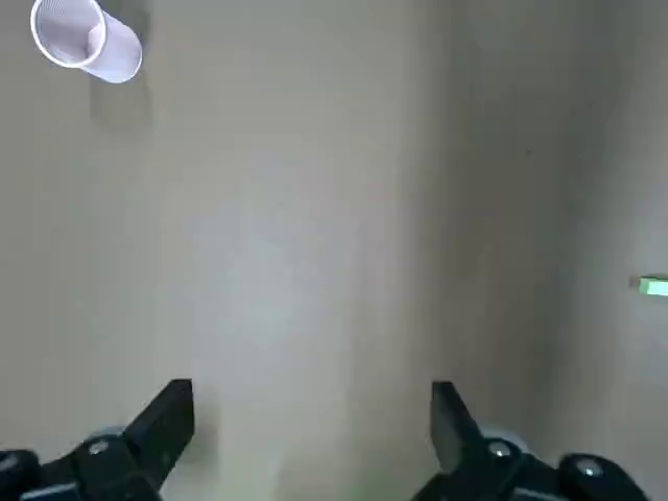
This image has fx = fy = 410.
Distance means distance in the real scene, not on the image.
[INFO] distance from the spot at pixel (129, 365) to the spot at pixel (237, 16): 56.6 centimetres
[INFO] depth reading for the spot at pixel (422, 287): 62.3 centimetres
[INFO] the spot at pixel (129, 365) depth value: 66.5 centimetres
